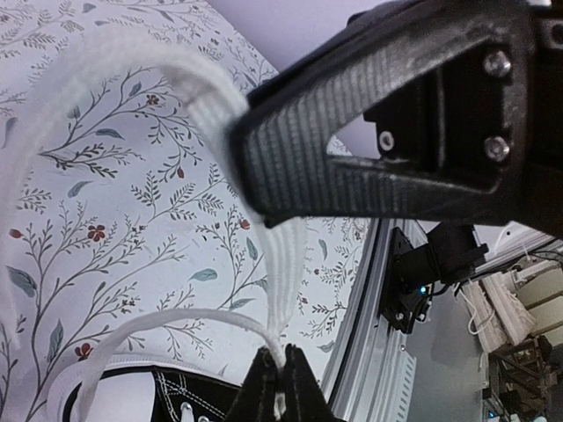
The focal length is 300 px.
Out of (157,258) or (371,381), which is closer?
(157,258)

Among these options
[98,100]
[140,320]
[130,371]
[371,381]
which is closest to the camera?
[130,371]

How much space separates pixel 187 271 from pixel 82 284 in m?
0.086

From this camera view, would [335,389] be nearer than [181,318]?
No

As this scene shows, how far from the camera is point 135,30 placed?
0.317 m

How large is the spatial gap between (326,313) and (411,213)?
0.909 feet

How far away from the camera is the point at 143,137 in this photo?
26.0cm

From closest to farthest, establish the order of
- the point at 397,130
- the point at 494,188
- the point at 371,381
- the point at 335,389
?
the point at 494,188 < the point at 397,130 < the point at 335,389 < the point at 371,381

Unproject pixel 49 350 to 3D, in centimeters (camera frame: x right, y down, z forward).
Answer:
(-14.2, 8.9, 13.4)

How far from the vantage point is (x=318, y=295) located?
31.6 cm

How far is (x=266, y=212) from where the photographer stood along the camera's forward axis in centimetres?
5.0

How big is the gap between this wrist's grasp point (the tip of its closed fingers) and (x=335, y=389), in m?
0.227

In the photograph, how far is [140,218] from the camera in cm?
22.3

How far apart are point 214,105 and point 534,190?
84 millimetres

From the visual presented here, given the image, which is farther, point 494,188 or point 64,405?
point 64,405

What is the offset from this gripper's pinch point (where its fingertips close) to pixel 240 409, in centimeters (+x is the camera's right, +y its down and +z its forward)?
(-0.9, -0.4, -3.5)

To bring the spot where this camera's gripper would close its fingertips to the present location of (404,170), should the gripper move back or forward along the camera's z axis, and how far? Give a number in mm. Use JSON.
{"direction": "back", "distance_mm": 36}

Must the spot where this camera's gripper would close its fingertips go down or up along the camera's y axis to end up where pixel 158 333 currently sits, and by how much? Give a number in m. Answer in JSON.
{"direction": "down", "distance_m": 0.039}

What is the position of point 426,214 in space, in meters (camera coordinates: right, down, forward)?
(0.033, 0.002, 0.061)

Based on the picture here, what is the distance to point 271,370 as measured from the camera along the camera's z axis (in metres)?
0.080

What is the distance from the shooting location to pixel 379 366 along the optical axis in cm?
32.5

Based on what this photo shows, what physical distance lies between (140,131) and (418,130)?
255 mm

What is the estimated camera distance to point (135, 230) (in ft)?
0.705

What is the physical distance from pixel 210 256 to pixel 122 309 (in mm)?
91

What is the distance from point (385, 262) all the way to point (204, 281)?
0.306 metres

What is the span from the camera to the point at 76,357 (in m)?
0.144

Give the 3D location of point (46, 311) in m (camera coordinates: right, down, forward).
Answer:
(-0.148, 0.067, 0.144)
